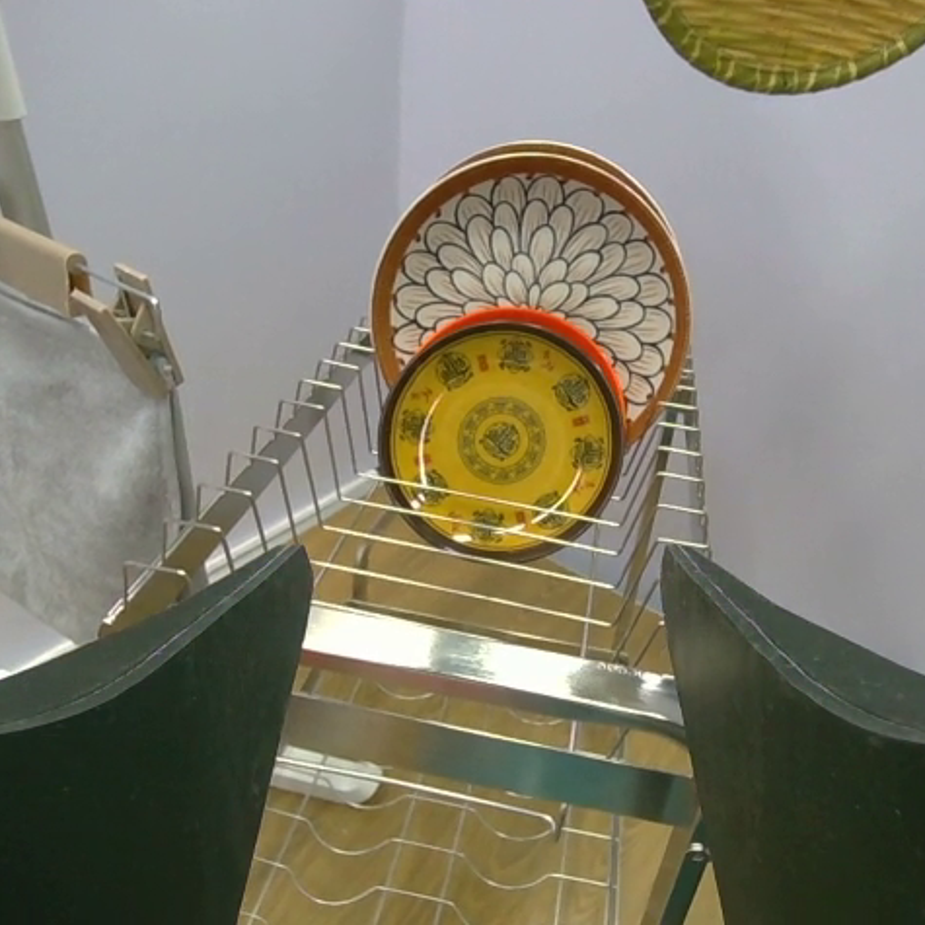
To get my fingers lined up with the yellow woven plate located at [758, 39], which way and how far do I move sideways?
0.122m right.
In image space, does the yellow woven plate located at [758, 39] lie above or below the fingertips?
Above.
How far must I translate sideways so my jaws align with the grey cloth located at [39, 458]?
0.253m left.
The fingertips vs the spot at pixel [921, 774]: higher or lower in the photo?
Higher.
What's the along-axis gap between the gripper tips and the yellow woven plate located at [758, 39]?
0.303m.
